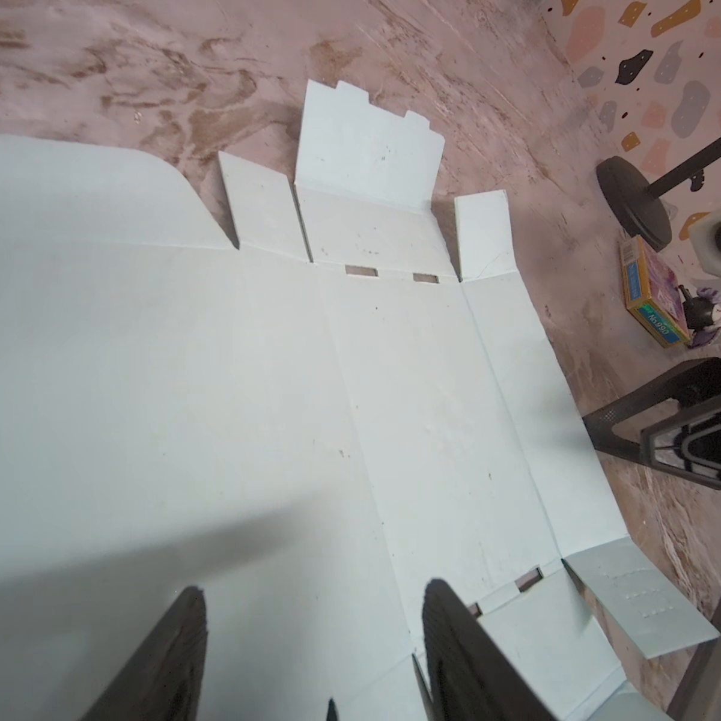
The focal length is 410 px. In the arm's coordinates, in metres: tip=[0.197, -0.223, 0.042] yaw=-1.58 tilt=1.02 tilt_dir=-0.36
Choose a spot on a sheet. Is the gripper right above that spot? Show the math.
Sheet: at (182, 374)
Going straight down, the gripper lands at: (253, 610)
Offset right in the picture ≈ -0.031 m
Offset up in the picture ≈ 0.065 m
Picture right, in the arm's axes = (cos(yaw), sin(yaw)) = (cos(-1.58), sin(-1.58)) = (-0.009, -1.000)
Picture up, in the arm's axes = (-sin(yaw), cos(yaw)) = (1.000, -0.009)
Move = offset right * picture right + offset up * picture up = -0.031 * (-0.009, -1.000) + 0.065 * (1.000, -0.009) = (0.065, 0.030) m
Target = tip + move = (0.197, -0.223) + (0.065, 0.030) = (0.262, -0.193) m
Length of the move = sqrt(0.065^2 + 0.030^2) = 0.072 m
Lined up (within 0.02 m)? 0.072 >= 0.02, so no
